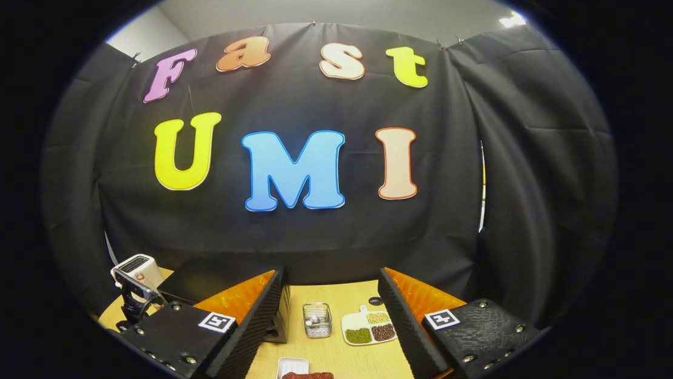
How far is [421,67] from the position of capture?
2.096 ft

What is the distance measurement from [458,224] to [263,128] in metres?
0.837

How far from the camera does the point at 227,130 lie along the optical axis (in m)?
0.543

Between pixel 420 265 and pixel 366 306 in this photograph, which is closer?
pixel 366 306

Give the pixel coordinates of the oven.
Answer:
(197,281)

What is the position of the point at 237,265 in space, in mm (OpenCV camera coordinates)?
(-358, 314, 587)

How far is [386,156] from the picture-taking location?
2.146 feet

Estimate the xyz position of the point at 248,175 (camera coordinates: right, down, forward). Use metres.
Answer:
(-0.282, -0.052, 0.577)

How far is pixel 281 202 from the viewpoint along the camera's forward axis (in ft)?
1.993

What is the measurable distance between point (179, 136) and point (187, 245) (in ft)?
1.526

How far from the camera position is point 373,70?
2.014ft

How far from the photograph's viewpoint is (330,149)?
2.030ft

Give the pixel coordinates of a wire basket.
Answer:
[317,319]

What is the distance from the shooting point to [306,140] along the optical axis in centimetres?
60.0

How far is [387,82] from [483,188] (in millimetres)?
613

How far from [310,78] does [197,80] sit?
1.486 ft

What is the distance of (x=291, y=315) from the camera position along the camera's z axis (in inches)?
18.21

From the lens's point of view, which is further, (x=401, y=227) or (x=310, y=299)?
(x=401, y=227)
